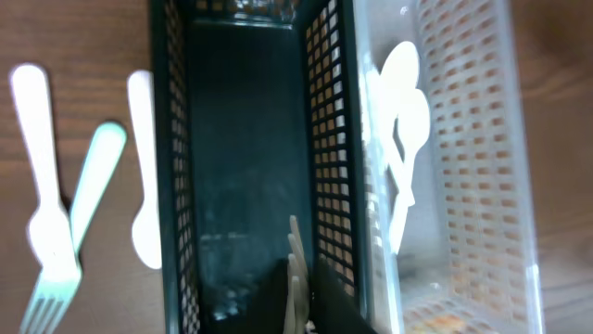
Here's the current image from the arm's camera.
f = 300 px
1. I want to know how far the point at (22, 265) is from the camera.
8.7 inches
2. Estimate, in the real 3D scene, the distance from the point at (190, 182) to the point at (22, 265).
5.3 inches
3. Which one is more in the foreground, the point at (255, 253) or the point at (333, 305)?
The point at (333, 305)
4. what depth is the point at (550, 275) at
14.4 inches
